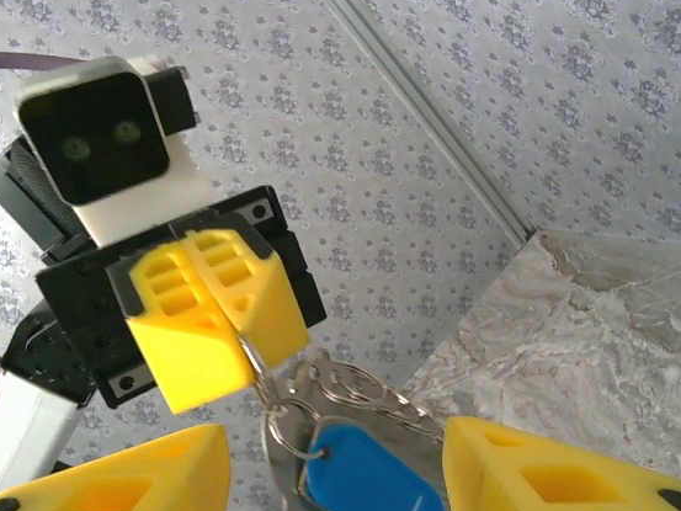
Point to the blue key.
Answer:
(371,496)

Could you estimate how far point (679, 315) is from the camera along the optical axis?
1.917 ft

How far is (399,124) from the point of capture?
2.816 ft

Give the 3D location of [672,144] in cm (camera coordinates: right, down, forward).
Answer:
(38.2, -12.7, 55.8)

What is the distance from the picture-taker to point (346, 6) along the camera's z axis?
2.558 ft

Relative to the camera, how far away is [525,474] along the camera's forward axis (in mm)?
70

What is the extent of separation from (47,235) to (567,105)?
61.7 centimetres

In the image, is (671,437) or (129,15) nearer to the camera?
(671,437)

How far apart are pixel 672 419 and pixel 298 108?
65.6 centimetres

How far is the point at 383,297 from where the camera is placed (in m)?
0.892

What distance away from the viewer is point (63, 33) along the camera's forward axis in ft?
2.193

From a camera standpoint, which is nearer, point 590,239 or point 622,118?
point 622,118

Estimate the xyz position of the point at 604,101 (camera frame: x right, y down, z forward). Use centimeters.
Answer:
(31.7, -18.5, 58.3)

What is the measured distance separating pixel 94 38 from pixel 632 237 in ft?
2.787

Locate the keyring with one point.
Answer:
(260,371)

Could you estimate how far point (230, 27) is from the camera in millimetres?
744

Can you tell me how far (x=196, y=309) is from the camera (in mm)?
141

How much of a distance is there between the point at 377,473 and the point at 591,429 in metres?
0.528

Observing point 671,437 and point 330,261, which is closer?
point 671,437
